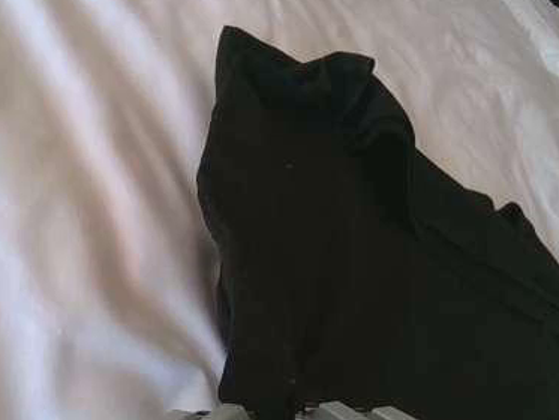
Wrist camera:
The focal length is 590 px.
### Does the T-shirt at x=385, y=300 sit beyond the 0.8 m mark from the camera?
No

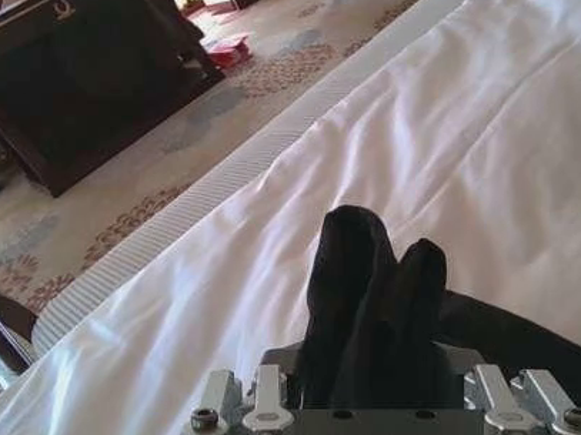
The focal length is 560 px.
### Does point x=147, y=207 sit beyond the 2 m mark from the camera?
Yes

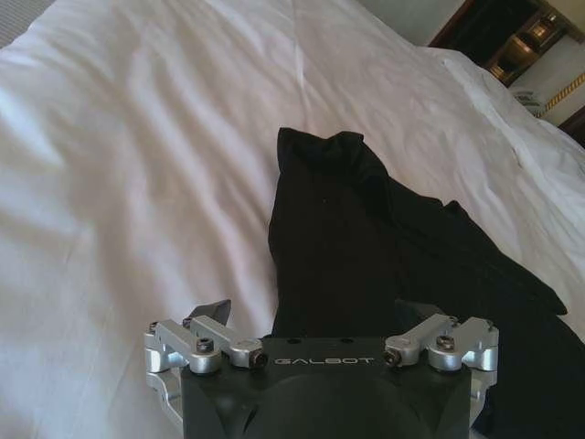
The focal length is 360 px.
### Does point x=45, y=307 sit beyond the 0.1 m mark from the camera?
Yes

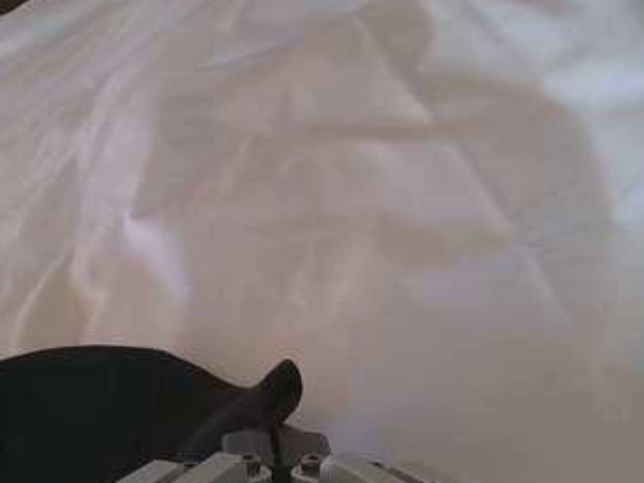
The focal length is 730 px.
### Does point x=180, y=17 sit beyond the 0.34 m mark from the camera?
Yes

